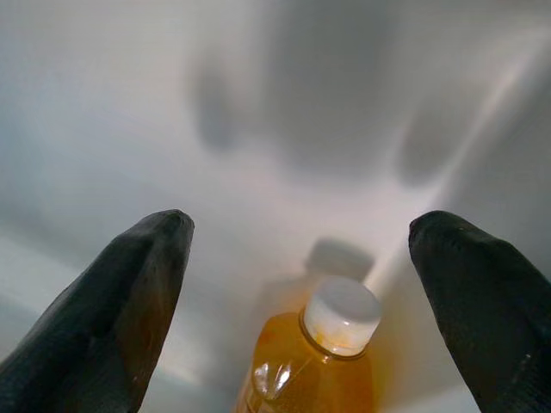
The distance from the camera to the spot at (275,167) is 15.2 centimeters.
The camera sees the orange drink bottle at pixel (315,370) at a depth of 13.1 centimeters.
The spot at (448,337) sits 7.9 centimeters from the camera.
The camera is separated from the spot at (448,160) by 12.8 centimeters.
